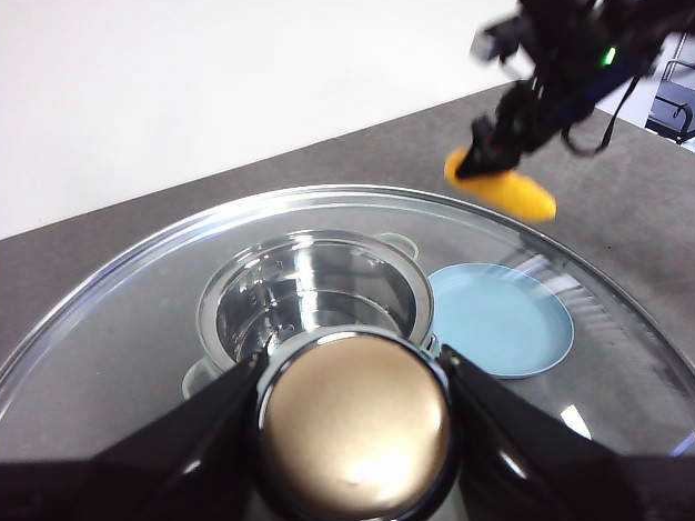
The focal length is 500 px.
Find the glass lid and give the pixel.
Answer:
(124, 339)

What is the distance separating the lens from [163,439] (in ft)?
0.281

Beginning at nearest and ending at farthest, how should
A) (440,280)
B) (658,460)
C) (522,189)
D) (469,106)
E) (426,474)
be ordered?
(658,460) → (426,474) → (522,189) → (440,280) → (469,106)

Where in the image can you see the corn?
(503, 192)

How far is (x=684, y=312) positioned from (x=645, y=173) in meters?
0.344

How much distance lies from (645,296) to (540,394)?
239 mm

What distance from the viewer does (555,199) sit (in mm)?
856

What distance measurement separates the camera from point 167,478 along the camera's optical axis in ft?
0.243

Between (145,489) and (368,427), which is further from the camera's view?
(368,427)

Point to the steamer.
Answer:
(313, 294)

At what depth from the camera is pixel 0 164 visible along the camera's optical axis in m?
0.748

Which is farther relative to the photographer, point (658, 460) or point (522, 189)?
point (522, 189)

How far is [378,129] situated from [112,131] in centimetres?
51.1

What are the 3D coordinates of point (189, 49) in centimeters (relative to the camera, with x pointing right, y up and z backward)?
(-24.5, 32.8, -78.9)

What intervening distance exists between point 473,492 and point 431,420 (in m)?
0.017

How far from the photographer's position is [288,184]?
91.3 centimetres

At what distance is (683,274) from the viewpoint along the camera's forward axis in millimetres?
711

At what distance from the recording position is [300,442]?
0.097m

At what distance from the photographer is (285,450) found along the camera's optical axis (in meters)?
0.097

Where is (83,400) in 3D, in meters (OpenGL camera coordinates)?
(-0.301, -0.160, -0.583)

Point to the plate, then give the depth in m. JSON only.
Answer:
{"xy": [501, 320], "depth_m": 0.648}
